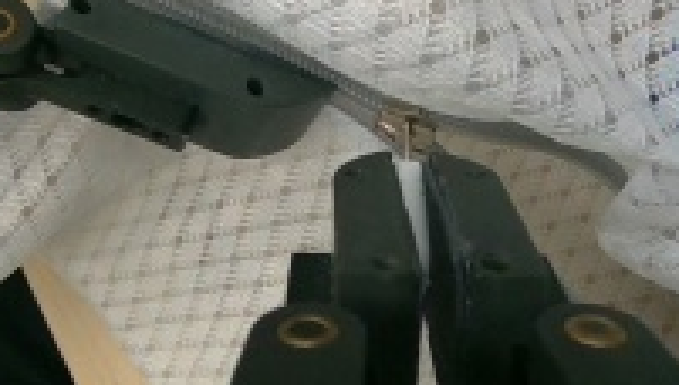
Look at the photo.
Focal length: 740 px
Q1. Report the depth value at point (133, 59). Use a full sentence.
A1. Measured from the camera, point (133, 59) is 0.105 m away.

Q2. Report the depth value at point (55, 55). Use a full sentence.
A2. Measured from the camera, point (55, 55) is 0.108 m away.

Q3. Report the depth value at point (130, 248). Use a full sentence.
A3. Measured from the camera, point (130, 248) is 0.195 m away.

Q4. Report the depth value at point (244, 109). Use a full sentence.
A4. Measured from the camera, point (244, 109) is 0.111 m away.

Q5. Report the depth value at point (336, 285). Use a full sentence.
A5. Measured from the camera, point (336, 285) is 0.079 m away.

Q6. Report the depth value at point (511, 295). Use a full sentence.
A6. Measured from the camera, point (511, 295) is 0.076 m away.

